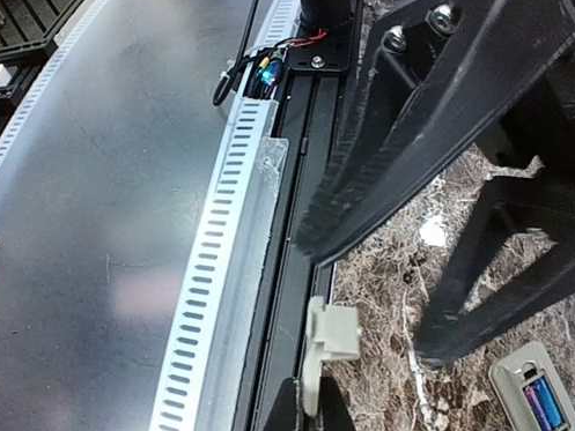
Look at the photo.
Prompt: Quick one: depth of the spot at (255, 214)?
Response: 14.0 in

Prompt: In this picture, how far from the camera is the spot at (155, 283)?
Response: 13.3 in

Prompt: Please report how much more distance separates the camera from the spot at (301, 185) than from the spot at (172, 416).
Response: 3.3 in

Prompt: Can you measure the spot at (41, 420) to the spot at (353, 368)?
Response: 11.5 in

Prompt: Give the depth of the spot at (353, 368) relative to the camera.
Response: 11.3 in

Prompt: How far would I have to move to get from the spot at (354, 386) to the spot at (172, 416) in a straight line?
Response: 5.7 in

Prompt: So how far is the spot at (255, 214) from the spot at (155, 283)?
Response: 4.3 in

